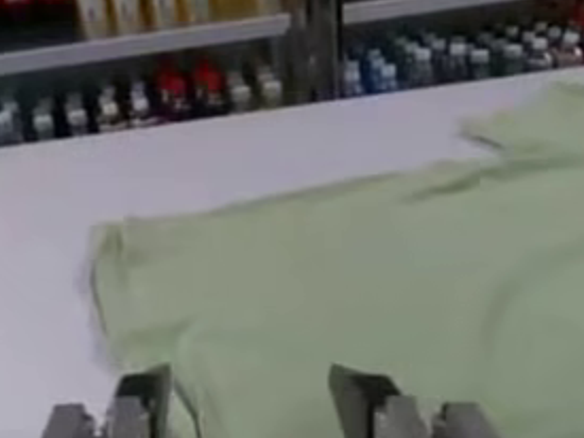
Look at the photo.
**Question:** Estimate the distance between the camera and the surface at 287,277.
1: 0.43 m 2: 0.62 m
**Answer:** 1

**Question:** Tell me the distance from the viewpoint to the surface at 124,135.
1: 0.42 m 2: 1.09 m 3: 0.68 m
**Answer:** 3

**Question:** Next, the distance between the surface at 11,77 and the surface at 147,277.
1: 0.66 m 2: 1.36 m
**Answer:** 2

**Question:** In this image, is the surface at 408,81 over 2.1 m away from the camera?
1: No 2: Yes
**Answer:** 1

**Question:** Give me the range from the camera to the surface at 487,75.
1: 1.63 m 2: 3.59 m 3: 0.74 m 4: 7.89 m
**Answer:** 1

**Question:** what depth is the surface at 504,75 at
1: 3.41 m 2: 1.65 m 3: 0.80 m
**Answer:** 2

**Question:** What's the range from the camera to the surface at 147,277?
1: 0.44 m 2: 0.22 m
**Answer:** 1

